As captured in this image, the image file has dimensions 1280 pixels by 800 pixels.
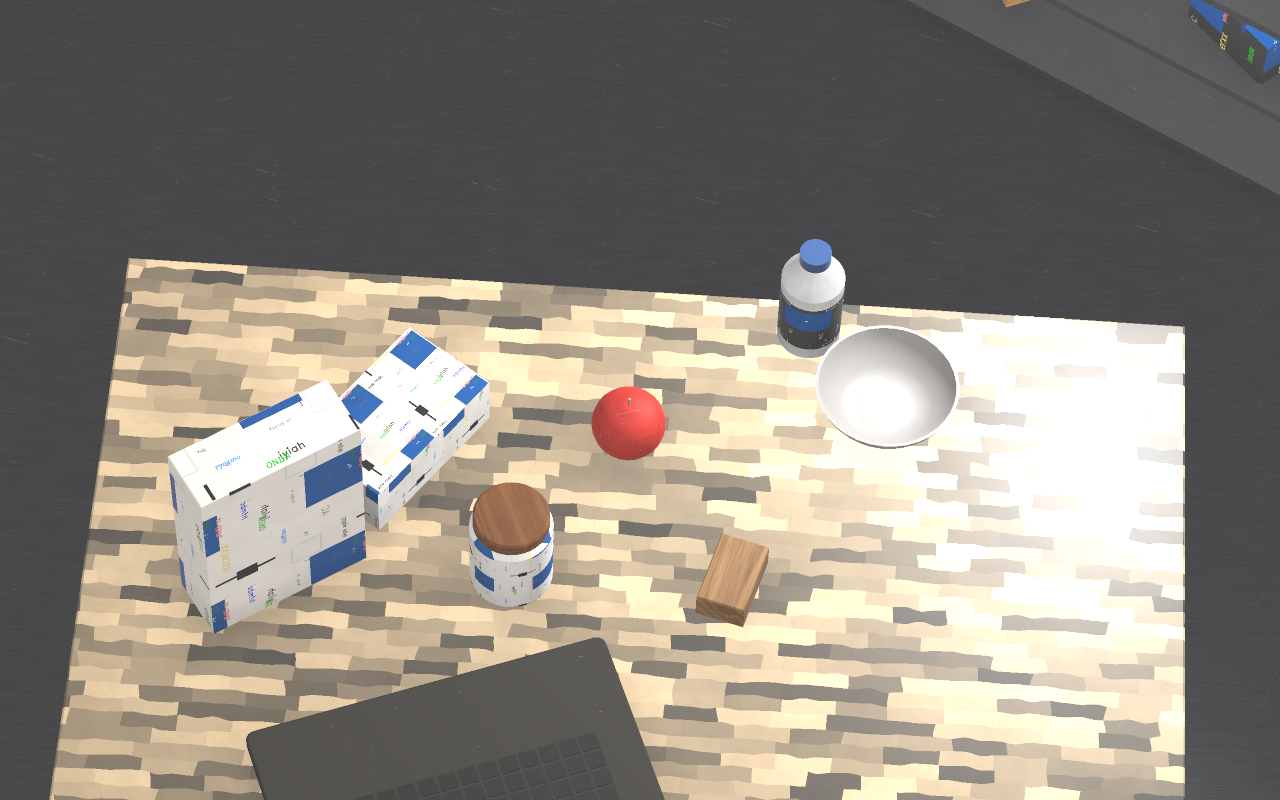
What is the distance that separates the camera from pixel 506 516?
428.2 centimetres

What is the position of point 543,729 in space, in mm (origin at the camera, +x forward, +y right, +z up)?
(4272, -87, -297)

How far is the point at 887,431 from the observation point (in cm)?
446.4

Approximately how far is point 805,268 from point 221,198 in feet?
3.663

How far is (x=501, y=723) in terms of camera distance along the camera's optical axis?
14.023 feet

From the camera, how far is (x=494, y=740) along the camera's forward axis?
4264 mm

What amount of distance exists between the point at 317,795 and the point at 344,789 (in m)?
0.025

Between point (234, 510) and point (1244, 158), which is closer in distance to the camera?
point (234, 510)

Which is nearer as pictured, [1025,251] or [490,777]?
[490,777]

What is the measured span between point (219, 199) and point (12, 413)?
35.9 centimetres

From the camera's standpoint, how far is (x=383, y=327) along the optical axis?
4.519 metres

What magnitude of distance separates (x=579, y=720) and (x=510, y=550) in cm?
16.6

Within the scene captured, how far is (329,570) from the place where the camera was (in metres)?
4.358

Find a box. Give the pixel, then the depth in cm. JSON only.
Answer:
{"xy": [411, 419], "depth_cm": 438.8}

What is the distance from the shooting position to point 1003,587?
14.365ft

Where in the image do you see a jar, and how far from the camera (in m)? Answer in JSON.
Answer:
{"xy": [511, 545], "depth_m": 4.266}

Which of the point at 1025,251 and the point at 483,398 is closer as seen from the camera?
the point at 483,398

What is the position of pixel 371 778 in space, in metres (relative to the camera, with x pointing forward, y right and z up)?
(4.240, -0.241, -0.339)

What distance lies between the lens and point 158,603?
14.263 ft
